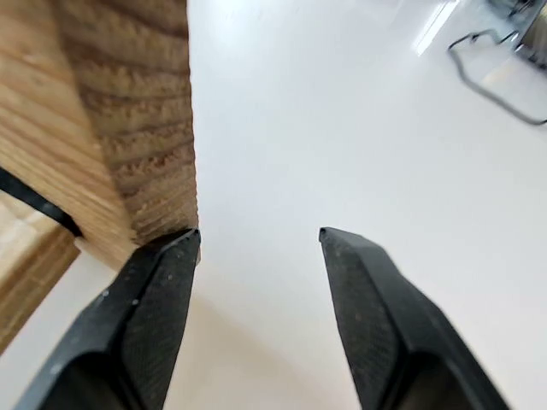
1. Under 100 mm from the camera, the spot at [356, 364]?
Yes.
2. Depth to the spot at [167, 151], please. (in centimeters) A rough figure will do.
7 cm.
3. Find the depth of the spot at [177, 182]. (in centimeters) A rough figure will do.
8 cm.
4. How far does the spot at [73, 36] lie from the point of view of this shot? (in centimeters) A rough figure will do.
4 cm.
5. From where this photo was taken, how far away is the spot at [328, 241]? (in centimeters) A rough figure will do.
9 cm.
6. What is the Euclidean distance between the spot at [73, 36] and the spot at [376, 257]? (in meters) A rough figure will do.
0.08 m.
